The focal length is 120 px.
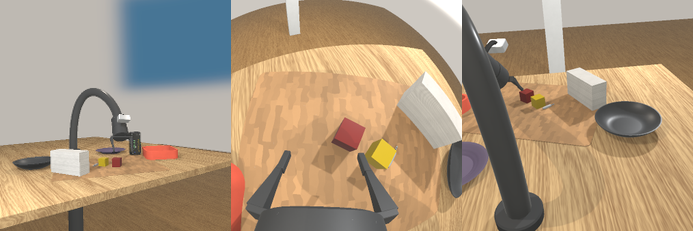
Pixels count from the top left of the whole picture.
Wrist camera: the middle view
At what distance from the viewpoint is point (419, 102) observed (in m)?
0.204

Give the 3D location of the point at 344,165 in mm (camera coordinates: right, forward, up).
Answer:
(-2, 176, -79)

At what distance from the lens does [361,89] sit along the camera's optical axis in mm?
243

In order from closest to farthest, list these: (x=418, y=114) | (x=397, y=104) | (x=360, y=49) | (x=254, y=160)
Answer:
(x=254, y=160)
(x=418, y=114)
(x=397, y=104)
(x=360, y=49)

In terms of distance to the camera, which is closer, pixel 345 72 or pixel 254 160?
pixel 254 160

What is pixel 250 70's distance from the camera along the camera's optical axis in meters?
0.200

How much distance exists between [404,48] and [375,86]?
305 mm

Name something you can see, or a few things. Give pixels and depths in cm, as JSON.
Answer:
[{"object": "cube", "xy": [348, 135], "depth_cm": 16.1}, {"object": "block", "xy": [432, 112], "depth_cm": 19.4}]

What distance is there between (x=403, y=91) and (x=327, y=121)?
211 millimetres

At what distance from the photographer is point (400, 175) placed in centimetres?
19.2

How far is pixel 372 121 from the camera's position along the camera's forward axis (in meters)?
0.219

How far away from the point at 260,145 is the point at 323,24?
2.298 m

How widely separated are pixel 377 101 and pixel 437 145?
18.8cm

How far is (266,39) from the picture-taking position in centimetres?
124.7

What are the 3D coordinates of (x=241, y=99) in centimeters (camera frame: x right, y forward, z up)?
(-21.2, 16.9, 3.4)

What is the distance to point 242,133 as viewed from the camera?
0.148 meters

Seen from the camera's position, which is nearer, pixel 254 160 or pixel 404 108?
pixel 254 160

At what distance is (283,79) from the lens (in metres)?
0.209
